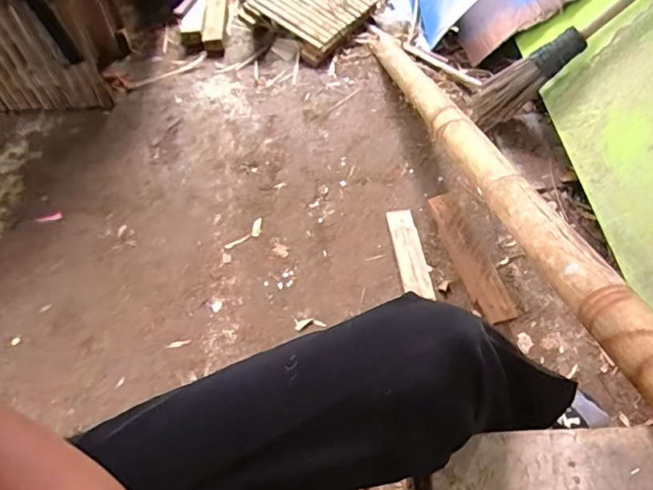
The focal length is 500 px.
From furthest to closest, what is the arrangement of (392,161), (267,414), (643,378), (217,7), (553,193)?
(217,7) → (392,161) → (553,193) → (643,378) → (267,414)

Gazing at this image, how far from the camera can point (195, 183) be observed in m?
1.18

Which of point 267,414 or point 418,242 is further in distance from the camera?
point 418,242

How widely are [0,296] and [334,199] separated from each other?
707mm

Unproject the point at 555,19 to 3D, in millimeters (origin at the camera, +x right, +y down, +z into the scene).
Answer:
(602, -590, 1272)

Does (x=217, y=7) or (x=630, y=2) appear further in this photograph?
(x=217, y=7)

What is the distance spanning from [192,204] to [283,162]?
237mm

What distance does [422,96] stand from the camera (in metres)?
1.11

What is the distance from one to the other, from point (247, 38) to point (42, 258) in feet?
2.88

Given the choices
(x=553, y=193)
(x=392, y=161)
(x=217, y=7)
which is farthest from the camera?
(x=217, y=7)

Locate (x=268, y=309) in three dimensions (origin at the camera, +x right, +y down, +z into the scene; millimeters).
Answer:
(-110, 127, 972)

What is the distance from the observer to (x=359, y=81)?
1.43 meters

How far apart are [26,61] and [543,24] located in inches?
51.45

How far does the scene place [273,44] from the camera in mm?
1497

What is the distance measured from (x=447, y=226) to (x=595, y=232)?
0.32m

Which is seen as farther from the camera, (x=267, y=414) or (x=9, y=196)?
(x=9, y=196)

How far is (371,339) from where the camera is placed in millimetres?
366

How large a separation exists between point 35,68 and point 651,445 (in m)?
1.45

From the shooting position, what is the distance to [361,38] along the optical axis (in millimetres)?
1525

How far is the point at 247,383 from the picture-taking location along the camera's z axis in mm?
381

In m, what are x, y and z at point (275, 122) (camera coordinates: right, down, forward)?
(-0.129, -0.319, 1.312)

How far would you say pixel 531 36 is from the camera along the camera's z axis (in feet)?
4.37

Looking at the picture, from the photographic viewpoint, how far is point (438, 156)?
3.930 feet
